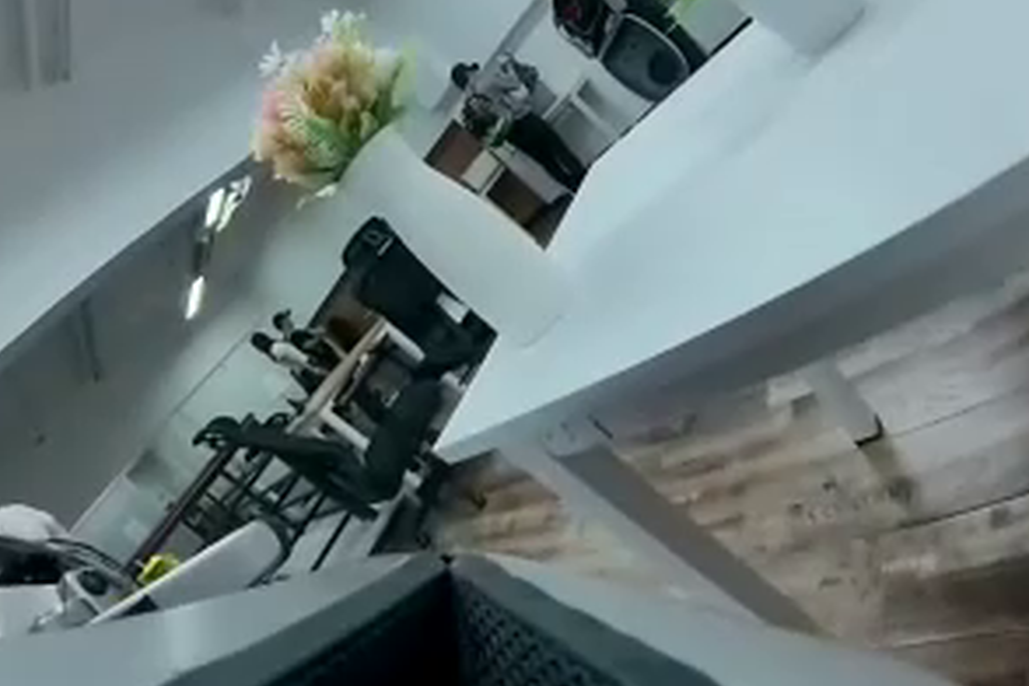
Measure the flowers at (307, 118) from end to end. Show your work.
Real size ≈ 15.1 cm
Opposite edges: (266, 164), (377, 42)
Size in pixels = sqrt((377 - 266)^2 + (164 - 42)^2) = 165 px
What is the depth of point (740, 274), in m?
0.289
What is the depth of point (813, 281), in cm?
23.2
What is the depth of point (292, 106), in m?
0.435
